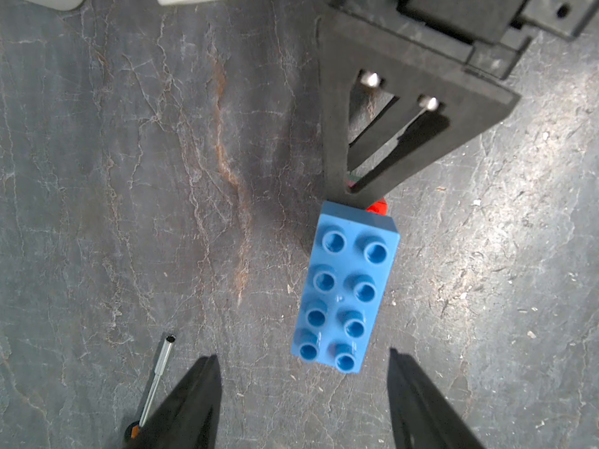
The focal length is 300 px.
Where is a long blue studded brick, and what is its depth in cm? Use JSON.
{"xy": [356, 242], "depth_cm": 12.3}
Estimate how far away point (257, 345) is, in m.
0.252
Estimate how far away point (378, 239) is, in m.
0.120
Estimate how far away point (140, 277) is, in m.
0.254
